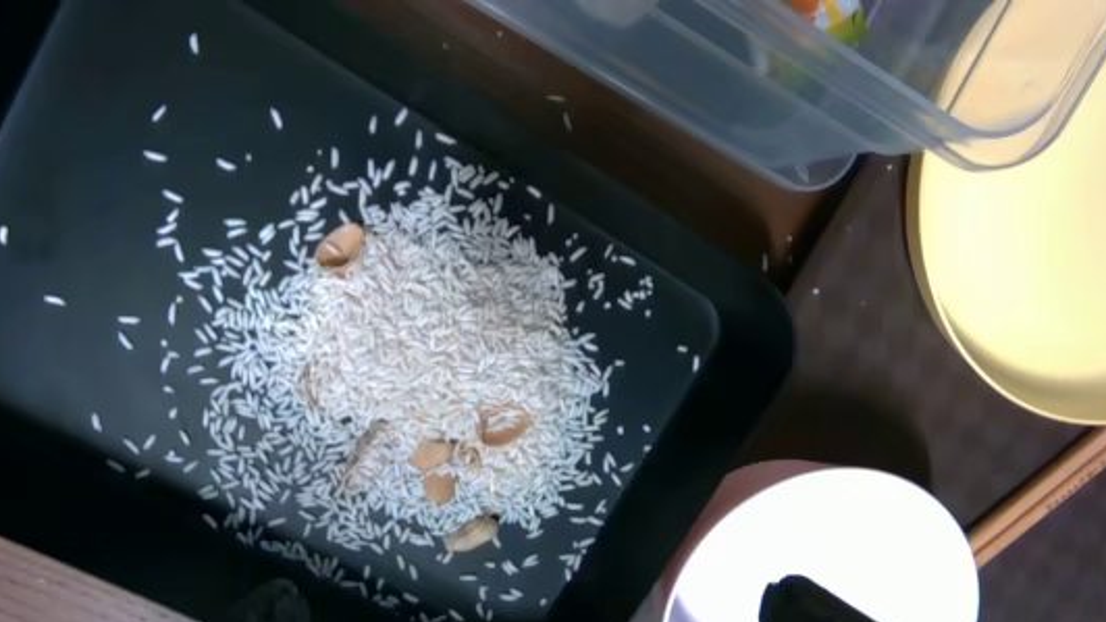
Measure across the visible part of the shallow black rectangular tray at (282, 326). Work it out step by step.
Real size ~ 18.7 cm
Opposite edges: (165, 602), (399, 55)
Size in the image = sqrt((399 - 165)**2 + (602 - 55)**2) = 595 px
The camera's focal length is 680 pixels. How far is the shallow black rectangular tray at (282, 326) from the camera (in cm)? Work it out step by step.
Distance = focal length * real size / size in the image = 680 * 18.7 / 595 = 21.4 cm
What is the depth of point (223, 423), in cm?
24.0
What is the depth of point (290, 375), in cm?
23.9
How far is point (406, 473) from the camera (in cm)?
25.2
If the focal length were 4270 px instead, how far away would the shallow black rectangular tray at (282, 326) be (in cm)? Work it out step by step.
Distance = focal length * real size / size in the image = 4270 * 18.7 / 595 = 134.2 cm
